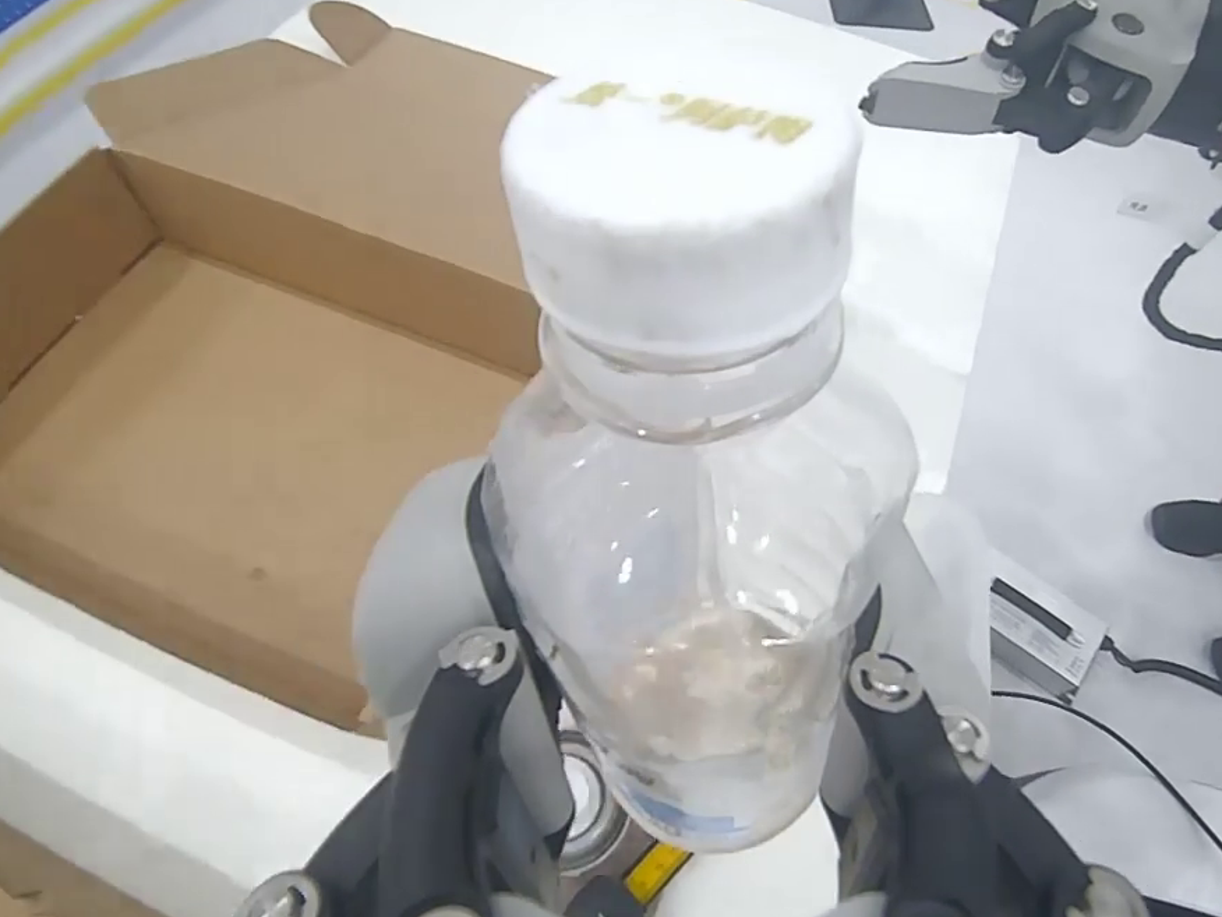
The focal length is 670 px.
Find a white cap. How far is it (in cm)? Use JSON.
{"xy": [678, 225], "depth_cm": 6.1}
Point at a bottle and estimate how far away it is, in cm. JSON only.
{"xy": [691, 491], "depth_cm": 8.7}
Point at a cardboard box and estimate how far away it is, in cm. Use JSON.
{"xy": [176, 399], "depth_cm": 36.0}
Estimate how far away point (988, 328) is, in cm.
135.8
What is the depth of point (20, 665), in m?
0.294
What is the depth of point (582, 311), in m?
0.070
